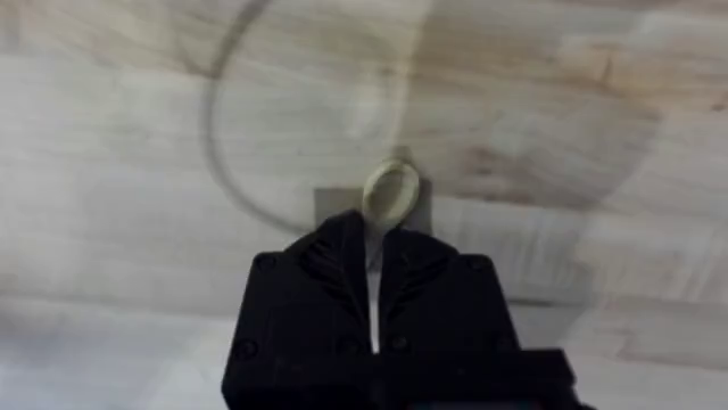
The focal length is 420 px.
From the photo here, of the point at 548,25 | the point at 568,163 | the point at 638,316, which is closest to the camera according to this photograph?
the point at 548,25

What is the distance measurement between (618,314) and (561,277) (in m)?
0.043

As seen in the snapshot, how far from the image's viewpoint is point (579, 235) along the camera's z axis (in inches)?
8.39

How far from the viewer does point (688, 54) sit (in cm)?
17.8

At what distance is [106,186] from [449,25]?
18.3cm

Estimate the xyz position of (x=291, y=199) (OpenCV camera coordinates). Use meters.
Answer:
(-0.039, 0.000, 0.210)

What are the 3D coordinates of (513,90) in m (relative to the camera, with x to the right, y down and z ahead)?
(0.065, -0.049, 0.186)

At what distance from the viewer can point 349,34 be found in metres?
0.179

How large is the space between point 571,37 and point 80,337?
12.18 inches

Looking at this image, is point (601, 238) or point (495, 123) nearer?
point (495, 123)

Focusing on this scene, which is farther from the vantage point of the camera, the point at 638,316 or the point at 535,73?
the point at 638,316

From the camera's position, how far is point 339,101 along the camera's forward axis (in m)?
0.190

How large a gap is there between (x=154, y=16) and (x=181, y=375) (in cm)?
20.6

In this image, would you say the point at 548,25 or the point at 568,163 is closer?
the point at 548,25

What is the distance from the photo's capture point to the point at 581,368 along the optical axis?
0.811 feet

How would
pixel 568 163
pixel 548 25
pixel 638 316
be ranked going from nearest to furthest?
pixel 548 25
pixel 568 163
pixel 638 316

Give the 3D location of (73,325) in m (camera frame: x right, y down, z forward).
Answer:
(-0.175, 0.074, 0.245)

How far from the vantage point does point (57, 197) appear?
0.697 ft

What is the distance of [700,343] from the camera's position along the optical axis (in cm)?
23.8

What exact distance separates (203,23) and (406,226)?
133 millimetres

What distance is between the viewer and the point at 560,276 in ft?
0.731

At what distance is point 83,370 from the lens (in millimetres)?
260

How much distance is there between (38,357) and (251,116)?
0.212 metres
